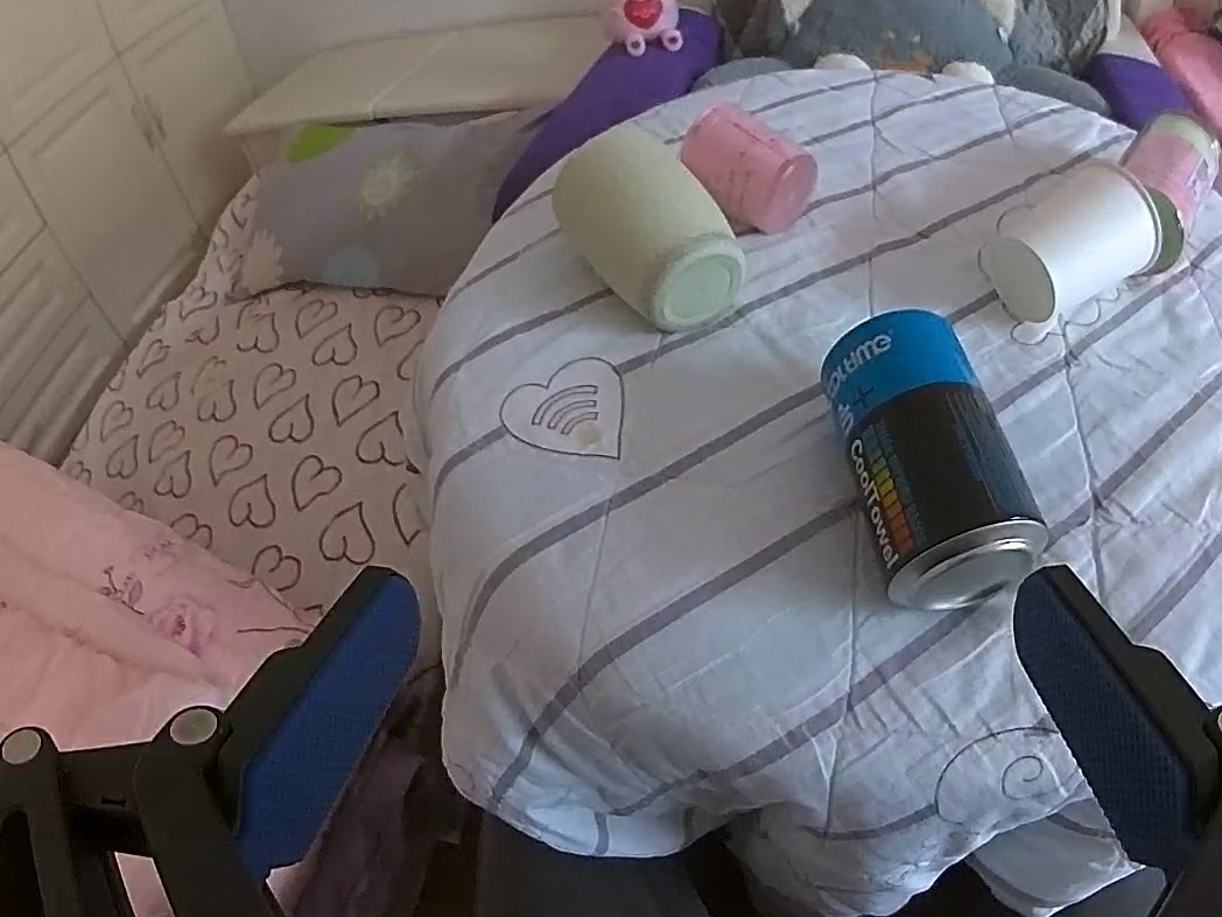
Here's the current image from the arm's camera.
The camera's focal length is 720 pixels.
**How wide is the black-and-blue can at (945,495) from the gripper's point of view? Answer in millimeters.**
60 mm

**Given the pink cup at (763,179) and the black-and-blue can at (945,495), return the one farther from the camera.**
The pink cup

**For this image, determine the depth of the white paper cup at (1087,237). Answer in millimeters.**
336 mm

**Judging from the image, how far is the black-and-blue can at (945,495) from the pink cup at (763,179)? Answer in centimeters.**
23.0 cm

